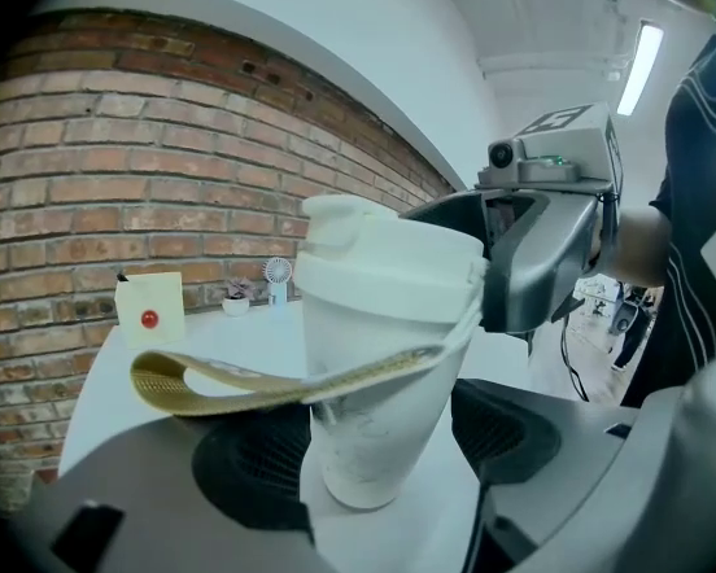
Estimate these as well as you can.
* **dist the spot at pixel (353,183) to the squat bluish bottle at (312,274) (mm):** no squat bluish bottle in view
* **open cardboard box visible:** false
* **the spot at pixel (424,109) depth (from camera) (mm):** 601
* **farther from camera (the bottle vs the spot at pixel (423,183)):** spot at pixel (423,183)
